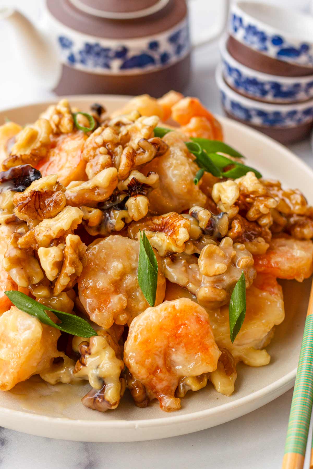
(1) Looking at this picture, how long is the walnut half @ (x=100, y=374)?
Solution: 0.031 meters.
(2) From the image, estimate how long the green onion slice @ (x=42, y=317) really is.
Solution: 0.043 meters.
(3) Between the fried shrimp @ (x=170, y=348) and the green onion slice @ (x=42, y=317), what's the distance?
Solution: 0.056 meters.
